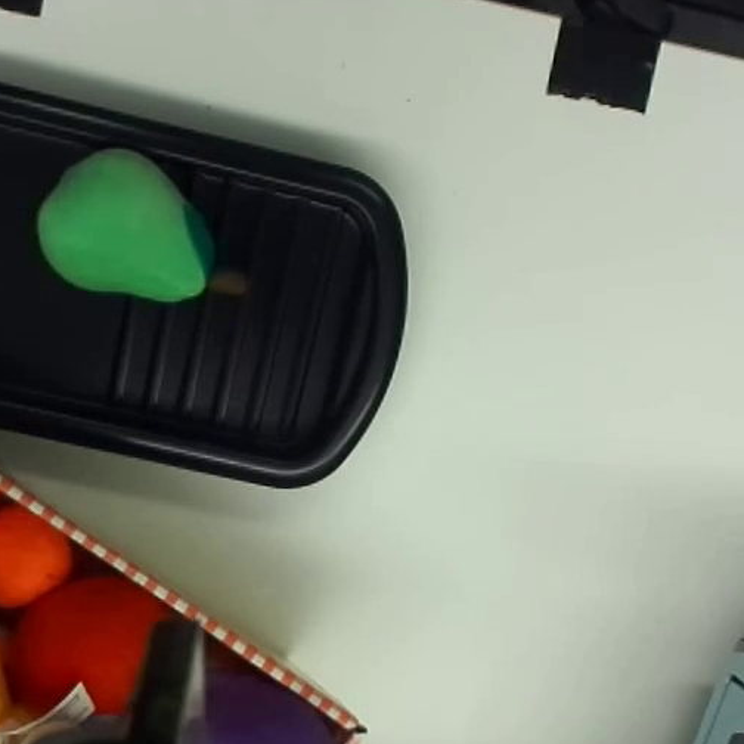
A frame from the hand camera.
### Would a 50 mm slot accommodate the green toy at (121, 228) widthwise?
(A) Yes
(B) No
(B) No

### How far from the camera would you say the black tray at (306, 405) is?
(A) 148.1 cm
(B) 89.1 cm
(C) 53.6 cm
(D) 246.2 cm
(C) 53.6 cm

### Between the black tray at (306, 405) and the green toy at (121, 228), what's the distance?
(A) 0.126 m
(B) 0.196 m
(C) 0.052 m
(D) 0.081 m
(A) 0.126 m

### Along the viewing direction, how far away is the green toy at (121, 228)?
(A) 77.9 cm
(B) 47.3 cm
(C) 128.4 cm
(B) 47.3 cm

